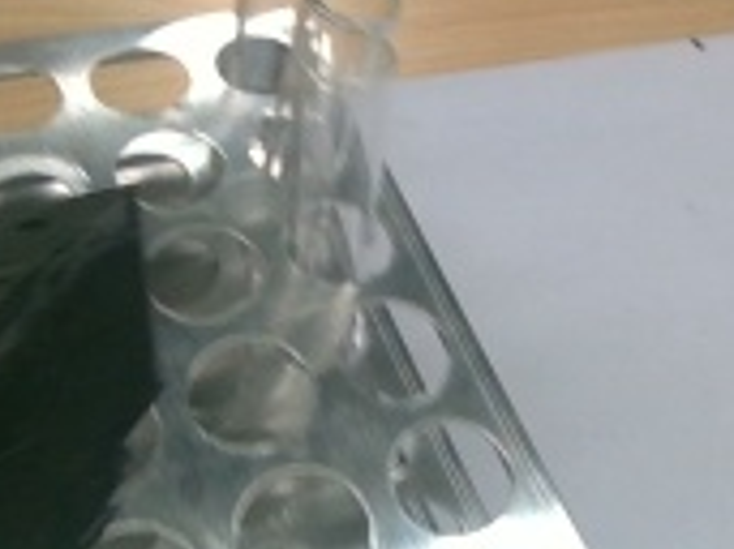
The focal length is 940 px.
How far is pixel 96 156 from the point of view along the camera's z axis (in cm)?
17.1

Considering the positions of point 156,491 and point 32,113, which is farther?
point 32,113

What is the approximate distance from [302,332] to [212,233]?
24 millimetres

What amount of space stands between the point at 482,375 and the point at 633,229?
0.14 meters

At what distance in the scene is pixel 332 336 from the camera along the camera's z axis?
0.15m

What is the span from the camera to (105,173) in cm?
16.9

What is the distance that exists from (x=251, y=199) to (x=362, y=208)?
2.0 centimetres

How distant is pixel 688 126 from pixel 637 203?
4.5 cm

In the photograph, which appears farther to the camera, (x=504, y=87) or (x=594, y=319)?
(x=504, y=87)

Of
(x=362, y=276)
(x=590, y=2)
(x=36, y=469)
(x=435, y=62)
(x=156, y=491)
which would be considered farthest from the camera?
(x=590, y=2)

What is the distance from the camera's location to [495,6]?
0.36 metres

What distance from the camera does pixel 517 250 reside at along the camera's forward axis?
0.861ft

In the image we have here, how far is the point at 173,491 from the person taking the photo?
0.14 m

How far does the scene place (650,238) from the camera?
10.70 inches

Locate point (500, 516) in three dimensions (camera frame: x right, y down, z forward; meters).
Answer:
(0.020, 0.036, 0.139)

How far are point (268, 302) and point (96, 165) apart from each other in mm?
41

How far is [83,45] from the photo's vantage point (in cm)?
18.6

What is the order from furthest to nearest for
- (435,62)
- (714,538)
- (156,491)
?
(435,62) > (714,538) > (156,491)

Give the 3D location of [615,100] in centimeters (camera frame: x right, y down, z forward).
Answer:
(8.5, -5.9, 30.6)

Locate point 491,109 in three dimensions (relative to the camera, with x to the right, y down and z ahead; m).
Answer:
(0.040, -0.053, 0.296)

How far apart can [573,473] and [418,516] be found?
98mm

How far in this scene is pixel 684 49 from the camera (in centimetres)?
32.7

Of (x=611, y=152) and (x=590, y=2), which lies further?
(x=590, y=2)
